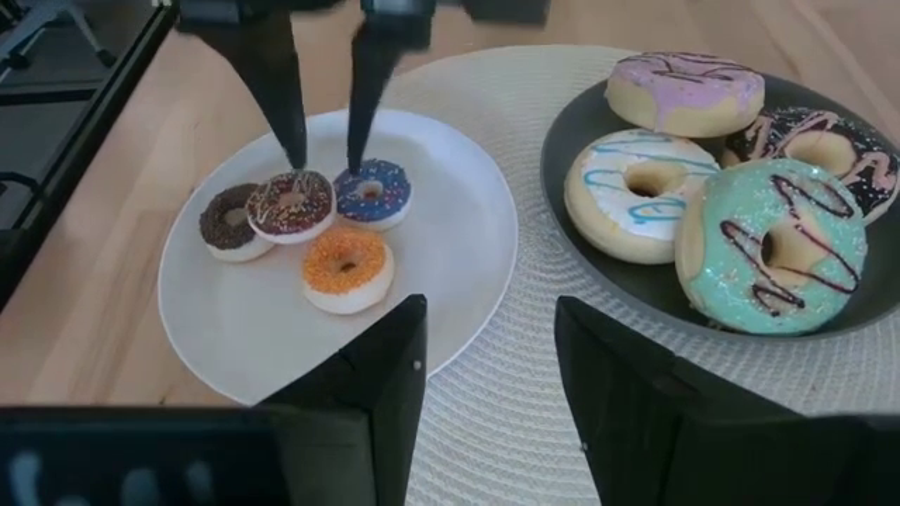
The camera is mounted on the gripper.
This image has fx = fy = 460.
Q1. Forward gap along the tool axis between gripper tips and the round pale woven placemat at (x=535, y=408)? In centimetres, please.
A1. 7.1 centimetres

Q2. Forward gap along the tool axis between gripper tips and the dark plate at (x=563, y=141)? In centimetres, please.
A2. 18.2 centimetres

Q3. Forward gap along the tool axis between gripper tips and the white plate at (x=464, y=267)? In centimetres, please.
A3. 12.7 centimetres

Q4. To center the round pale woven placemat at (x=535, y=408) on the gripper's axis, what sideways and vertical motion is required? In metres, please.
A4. right by 0.028 metres, down by 0.082 metres

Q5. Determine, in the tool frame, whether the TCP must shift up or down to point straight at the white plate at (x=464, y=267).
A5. down

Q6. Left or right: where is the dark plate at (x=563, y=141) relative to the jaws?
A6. right

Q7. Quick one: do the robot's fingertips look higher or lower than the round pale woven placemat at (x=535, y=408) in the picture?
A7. higher

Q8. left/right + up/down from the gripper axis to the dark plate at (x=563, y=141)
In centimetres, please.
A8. right by 5.7 centimetres, up by 2.2 centimetres

